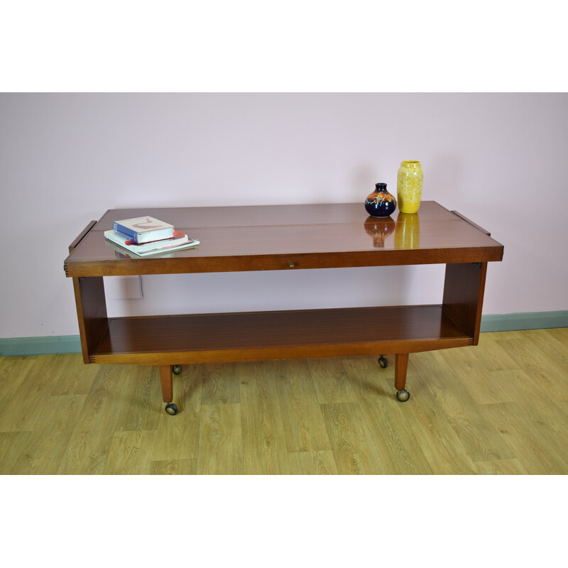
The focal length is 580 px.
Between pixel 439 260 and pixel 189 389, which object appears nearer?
pixel 439 260

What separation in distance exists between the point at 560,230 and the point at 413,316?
0.98 m

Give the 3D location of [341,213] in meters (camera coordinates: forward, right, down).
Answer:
(2.46, 0.24, -0.30)

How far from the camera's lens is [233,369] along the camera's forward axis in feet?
8.63

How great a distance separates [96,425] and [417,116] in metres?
1.85

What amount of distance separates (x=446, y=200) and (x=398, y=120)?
44 centimetres

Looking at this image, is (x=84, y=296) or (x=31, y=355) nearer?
(x=84, y=296)

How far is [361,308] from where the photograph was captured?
2.55 meters

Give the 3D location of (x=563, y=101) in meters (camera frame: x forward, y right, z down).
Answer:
(2.62, 1.25, -0.82)

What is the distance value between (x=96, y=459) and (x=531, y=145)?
227cm

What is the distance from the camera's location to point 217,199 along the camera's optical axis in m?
2.58

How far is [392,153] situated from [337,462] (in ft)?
4.47

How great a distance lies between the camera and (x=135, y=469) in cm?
200

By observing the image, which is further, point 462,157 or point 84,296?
point 462,157

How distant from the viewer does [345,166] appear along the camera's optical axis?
8.50 feet

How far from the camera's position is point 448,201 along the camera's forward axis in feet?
8.88

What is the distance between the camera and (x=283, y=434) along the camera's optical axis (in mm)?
2170

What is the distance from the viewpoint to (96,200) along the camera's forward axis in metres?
2.54

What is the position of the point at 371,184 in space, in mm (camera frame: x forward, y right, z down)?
(2637, 396, -447)

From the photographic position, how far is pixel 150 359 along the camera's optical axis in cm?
217

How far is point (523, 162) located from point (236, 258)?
1.54 m
